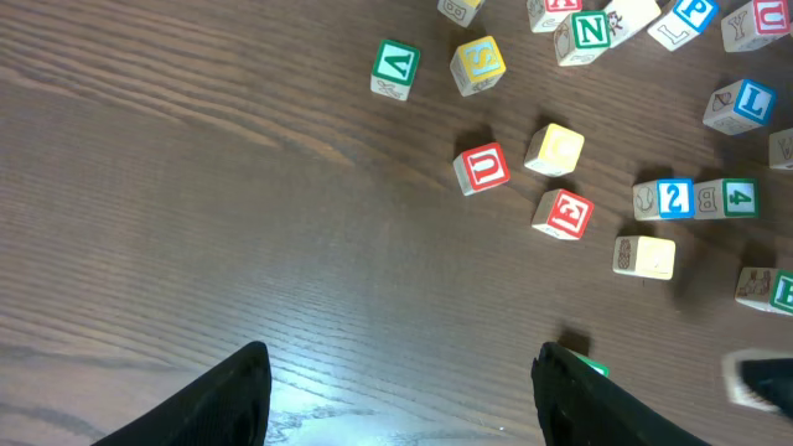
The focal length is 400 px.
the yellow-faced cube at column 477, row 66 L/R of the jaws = Right.
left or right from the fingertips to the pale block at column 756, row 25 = Right.
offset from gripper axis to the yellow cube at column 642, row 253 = 18.4 centimeters right / 8.1 centimeters down.
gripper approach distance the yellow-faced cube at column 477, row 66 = 25.0 centimeters.
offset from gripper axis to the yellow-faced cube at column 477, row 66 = 5.8 centimeters right / 4.6 centimeters up.
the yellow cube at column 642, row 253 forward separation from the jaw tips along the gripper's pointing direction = 19.2 centimeters.
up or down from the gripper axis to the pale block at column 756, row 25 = Up.
